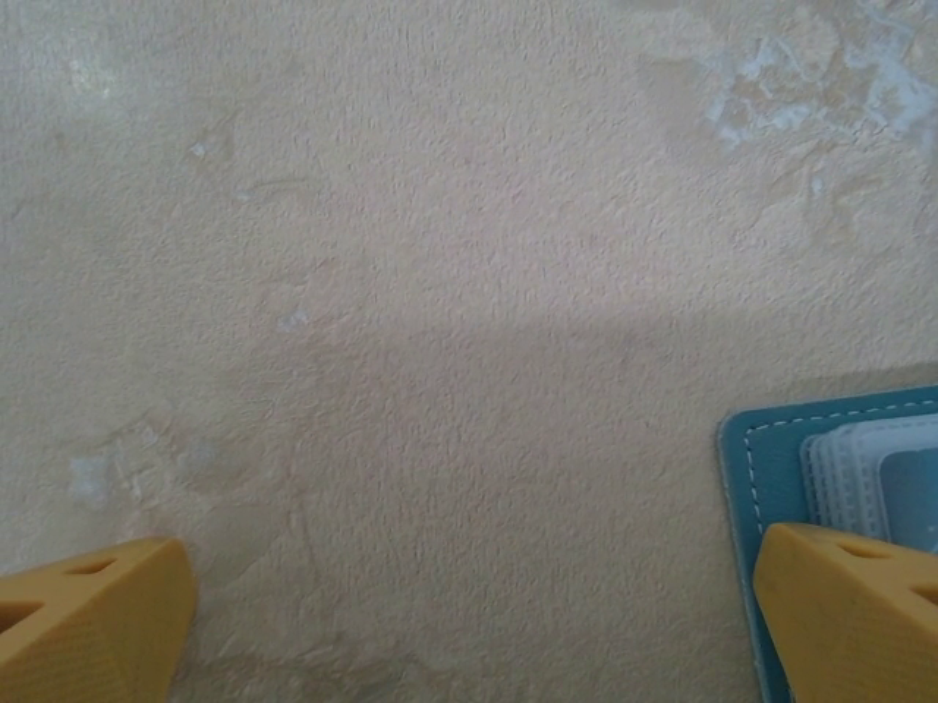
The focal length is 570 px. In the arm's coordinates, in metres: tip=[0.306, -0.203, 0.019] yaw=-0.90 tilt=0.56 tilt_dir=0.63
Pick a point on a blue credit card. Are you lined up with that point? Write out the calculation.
Blue credit card: pixel (906, 472)
Where the gripper would land: (467, 550)
Offset right in the image ≈ 0.068 m
Offset up in the image ≈ 0.015 m
Image right, in the arm's axes = (cos(yaw), sin(yaw)) = (cos(-0.90), sin(-0.90)) = (0.622, -0.783)
Image up, in the arm's axes = (-sin(yaw), cos(yaw)) = (0.783, 0.622)
Move = offset right · image right + offset up · image up = 0.068 · (0.622, -0.783) + 0.015 · (0.783, 0.622) = (0.054, -0.044) m
Target = tip + move = (0.306, -0.203) + (0.054, -0.044) = (0.360, -0.247) m
Length of the move = √(0.054² + (-0.044)²) = 0.070 m
Lined up (within 0.02 m)? 0.070 ≥ 0.02, so no
